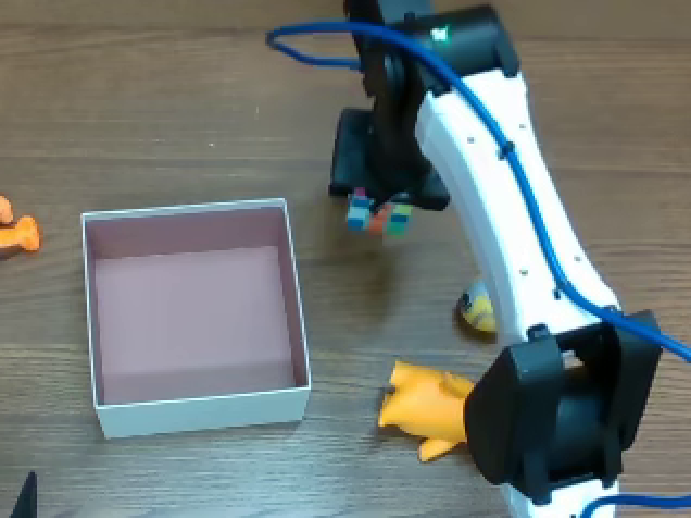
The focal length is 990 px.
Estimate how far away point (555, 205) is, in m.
0.604
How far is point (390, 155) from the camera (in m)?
0.763
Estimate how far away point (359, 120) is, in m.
0.823
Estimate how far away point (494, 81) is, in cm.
62.9
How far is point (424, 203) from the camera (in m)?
0.834
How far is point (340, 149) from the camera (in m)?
0.820
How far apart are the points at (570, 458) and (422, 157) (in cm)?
26.8
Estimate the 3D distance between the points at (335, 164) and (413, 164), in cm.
7.4
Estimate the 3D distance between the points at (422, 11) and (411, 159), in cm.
11.1
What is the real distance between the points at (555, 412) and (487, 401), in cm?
4.6
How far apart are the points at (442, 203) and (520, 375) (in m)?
0.310
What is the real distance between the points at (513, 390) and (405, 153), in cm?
25.1
